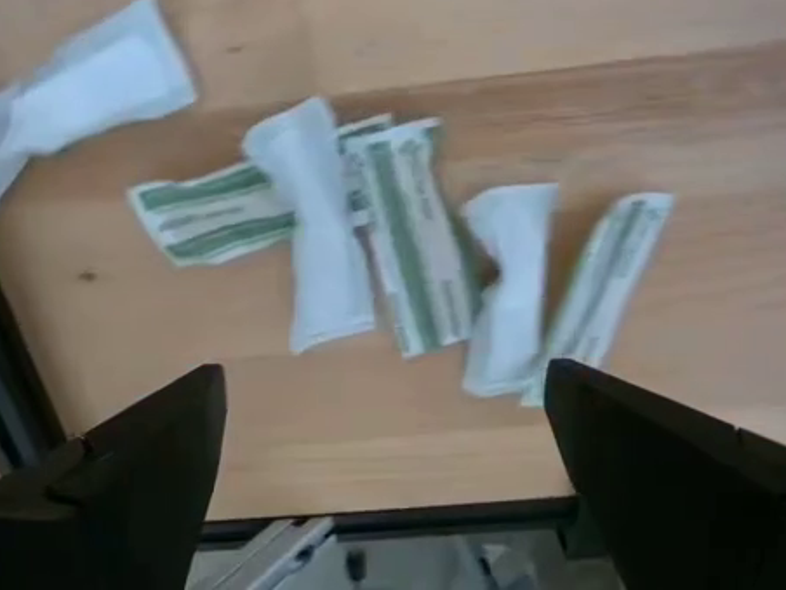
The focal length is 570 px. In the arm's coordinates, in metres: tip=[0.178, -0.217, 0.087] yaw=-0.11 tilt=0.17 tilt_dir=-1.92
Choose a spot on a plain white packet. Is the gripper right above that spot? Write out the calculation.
Plain white packet: pixel (287, 147)
Going straight down, the gripper lands at: (372, 212)
Gap right in the image ~ -0.027 m
Gap up in the image ~ 0.022 m
Image right, in the arm's axes = (cos(yaw), sin(yaw)) = (cos(-0.11), sin(-0.11)) = (0.994, -0.110)
Image up, in the arm's axes = (-sin(yaw), cos(yaw)) = (0.110, 0.994)
Move = gap right * image right + gap up * image up = -0.027 * (0.994, -0.110) + 0.022 * (0.110, 0.994) = (-0.024, 0.025) m
New position = tip + move = (0.178, -0.217) + (-0.024, 0.025) = (0.154, -0.192) m
Length of the move = sqrt((-0.024)**2 + 0.025**2) = 0.035 m
Lined up (within 0.02 m)? 0.035 >= 0.02, so no
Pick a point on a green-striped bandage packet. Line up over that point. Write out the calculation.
Green-striped bandage packet: pixel (426, 275)
Going straight down, the gripper lands at: (372, 212)
Gap right in the image ~ 0.020 m
Gap up in the image ~ -0.022 m
Image right, in the arm's axes = (cos(yaw), sin(yaw)) = (cos(-0.11), sin(-0.11)) = (0.994, -0.110)
Image up, in the arm's axes = (-sin(yaw), cos(yaw)) = (0.110, 0.994)
Move = gap right * image right + gap up * image up = 0.020 * (0.994, -0.110) + (-0.022) * (0.110, 0.994) = (0.017, -0.024) m
New position = tip + move = (0.178, -0.217) + (0.017, -0.024) = (0.195, -0.241) m
Length of the move = sqrt(0.017**2 + (-0.024)**2) = 0.029 m
Lined up already (within 0.02 m)? 0.029 >= 0.02, so no
